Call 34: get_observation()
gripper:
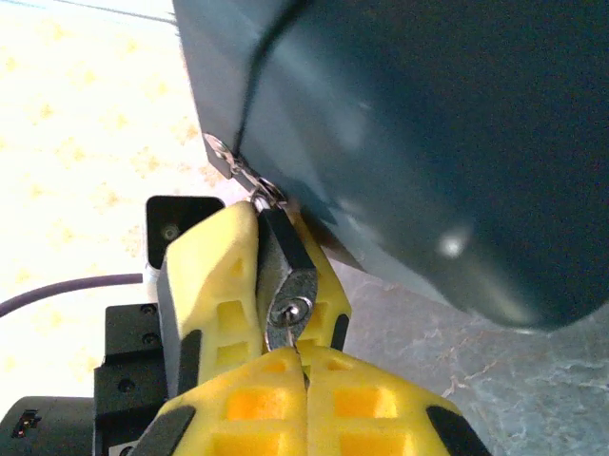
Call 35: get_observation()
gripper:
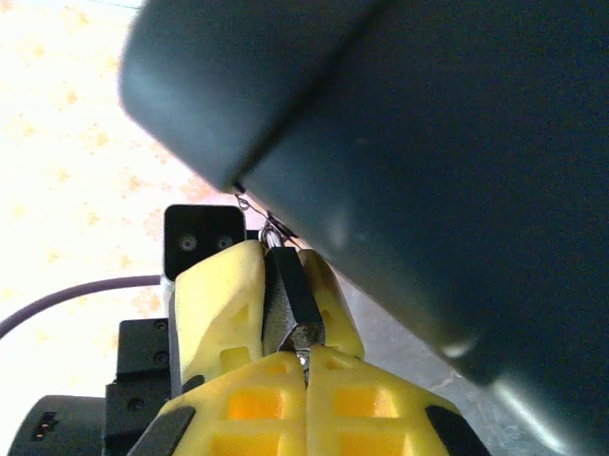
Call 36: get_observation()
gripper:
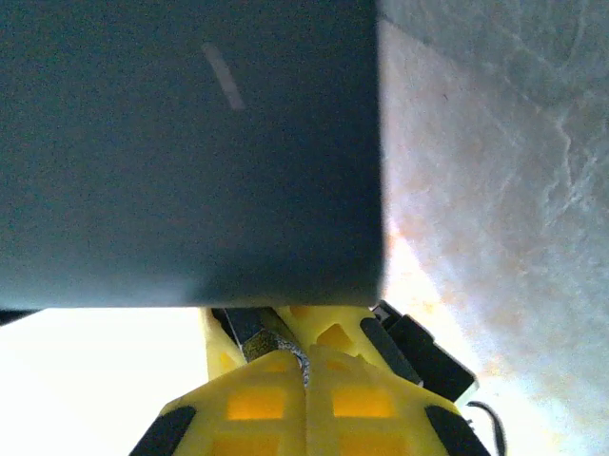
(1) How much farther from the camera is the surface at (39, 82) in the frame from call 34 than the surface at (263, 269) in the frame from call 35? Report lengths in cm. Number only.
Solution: 53.8
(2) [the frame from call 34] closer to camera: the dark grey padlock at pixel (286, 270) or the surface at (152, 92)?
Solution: dark grey padlock at pixel (286, 270)
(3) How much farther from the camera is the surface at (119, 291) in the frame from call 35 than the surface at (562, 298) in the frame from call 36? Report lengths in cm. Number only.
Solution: 51.4
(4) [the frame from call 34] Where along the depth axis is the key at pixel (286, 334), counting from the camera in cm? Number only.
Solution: 10.7
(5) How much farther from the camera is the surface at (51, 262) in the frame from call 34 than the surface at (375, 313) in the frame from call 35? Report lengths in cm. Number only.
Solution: 29.7
